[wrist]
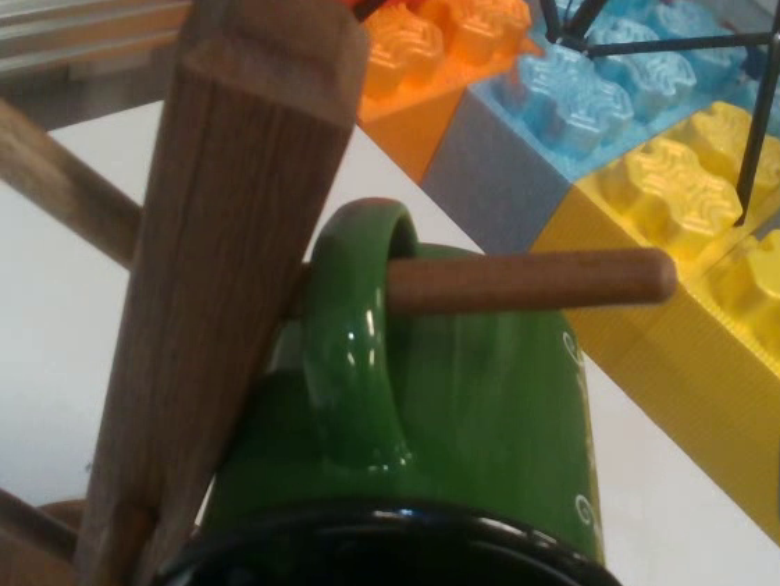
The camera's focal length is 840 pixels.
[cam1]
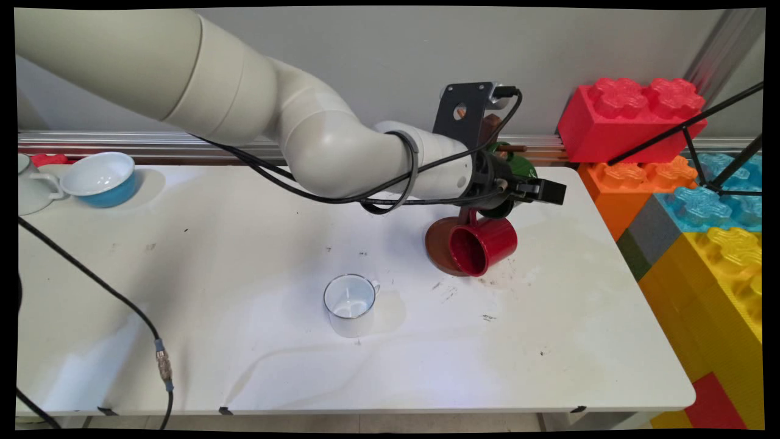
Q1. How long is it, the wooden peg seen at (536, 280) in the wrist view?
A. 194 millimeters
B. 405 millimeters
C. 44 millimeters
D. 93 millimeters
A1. C. 44 millimeters

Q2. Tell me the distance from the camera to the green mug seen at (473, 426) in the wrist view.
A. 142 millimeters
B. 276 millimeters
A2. A. 142 millimeters

